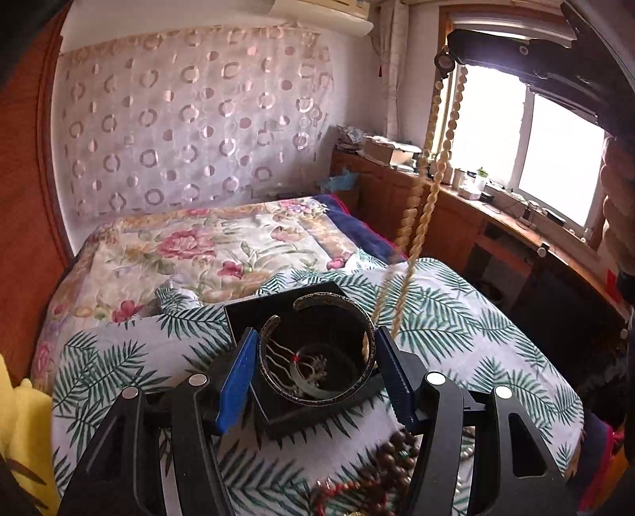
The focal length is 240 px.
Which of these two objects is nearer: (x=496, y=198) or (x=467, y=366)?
(x=467, y=366)

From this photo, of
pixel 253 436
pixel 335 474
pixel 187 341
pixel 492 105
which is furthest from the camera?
pixel 492 105

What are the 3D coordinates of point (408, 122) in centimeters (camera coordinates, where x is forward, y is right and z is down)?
(172.3, 79.1, -127.1)

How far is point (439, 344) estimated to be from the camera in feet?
0.94

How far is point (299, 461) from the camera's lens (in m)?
0.16

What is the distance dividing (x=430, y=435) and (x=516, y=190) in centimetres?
184.4

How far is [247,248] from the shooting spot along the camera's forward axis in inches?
37.63

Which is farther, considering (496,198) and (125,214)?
(125,214)

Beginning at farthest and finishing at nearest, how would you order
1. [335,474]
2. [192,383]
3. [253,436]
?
[253,436] → [335,474] → [192,383]

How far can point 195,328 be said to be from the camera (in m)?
0.27

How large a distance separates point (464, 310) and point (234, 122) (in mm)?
1921

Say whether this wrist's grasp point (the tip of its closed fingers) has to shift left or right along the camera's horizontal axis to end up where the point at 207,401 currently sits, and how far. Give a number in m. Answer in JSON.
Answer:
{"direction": "left", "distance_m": 0.036}

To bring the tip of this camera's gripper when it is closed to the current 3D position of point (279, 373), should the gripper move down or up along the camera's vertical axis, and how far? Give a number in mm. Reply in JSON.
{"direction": "down", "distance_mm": 64}

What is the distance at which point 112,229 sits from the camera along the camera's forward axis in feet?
2.88

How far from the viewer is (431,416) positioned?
0.06 meters

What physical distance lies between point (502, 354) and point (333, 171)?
7.035 ft

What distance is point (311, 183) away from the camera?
84.65 inches

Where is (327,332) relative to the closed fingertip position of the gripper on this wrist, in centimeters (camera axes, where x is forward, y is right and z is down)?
(12.4, 1.1, 3.1)

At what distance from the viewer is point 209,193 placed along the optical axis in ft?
5.88

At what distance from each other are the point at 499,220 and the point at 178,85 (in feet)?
7.32

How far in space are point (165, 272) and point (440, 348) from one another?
0.86 metres

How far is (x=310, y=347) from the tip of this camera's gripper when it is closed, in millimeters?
124

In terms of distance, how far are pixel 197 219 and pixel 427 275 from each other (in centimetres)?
111.9

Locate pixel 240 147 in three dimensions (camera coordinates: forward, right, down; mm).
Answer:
(1702, -612, -973)

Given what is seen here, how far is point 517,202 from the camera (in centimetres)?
109.9

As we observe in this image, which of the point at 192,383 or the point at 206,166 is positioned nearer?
the point at 192,383

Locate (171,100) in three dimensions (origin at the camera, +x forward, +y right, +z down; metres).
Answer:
(1.208, -1.057, -1.228)
